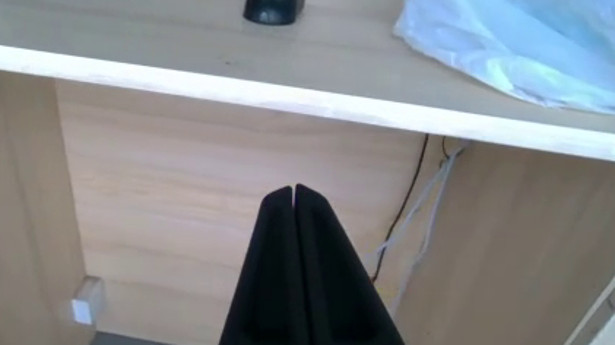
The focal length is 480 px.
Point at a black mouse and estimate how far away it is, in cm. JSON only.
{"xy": [275, 2], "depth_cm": 43.6}
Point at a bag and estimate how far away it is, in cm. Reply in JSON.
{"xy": [583, 38], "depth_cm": 32.2}
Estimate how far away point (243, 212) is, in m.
0.96
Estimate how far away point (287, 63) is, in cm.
36.6
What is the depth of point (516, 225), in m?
0.57
